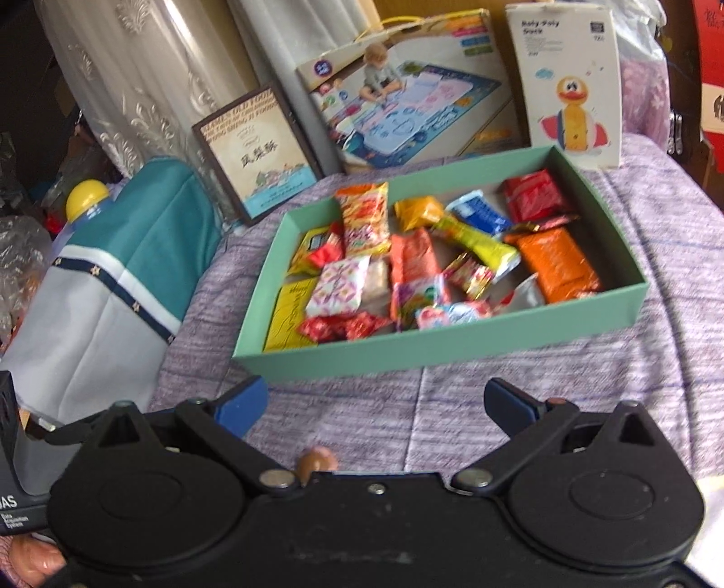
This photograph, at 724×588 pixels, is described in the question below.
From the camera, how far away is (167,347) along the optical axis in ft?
1.569

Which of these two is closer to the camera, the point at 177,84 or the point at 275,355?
the point at 275,355

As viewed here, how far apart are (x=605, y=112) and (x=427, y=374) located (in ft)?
1.320

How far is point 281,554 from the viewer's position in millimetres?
38

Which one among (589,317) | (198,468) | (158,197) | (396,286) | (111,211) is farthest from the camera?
(158,197)

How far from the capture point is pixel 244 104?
1.575 feet

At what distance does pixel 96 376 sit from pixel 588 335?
576mm

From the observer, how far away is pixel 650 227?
0.278 metres

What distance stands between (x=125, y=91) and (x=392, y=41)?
50.1 cm

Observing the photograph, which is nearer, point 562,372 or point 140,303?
point 562,372

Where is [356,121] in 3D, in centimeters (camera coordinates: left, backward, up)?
(3.0, -49.5, 29.1)

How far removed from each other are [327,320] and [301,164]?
361mm

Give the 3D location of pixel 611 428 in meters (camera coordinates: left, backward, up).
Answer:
(-0.057, -0.062, -0.031)

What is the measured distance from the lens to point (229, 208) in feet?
2.055

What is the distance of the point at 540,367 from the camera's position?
0.254 metres

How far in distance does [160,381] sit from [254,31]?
56.9cm

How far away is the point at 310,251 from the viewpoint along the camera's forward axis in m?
0.429

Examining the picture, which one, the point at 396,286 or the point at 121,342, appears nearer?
the point at 396,286

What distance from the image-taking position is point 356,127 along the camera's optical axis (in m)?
0.504

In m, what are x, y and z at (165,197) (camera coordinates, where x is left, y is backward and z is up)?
(0.375, -0.499, 0.183)

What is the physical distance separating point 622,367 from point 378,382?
0.714 ft

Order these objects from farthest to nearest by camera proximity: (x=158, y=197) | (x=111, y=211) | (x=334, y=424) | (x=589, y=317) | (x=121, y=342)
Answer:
1. (x=158, y=197)
2. (x=111, y=211)
3. (x=121, y=342)
4. (x=334, y=424)
5. (x=589, y=317)

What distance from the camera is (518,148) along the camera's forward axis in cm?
47.1
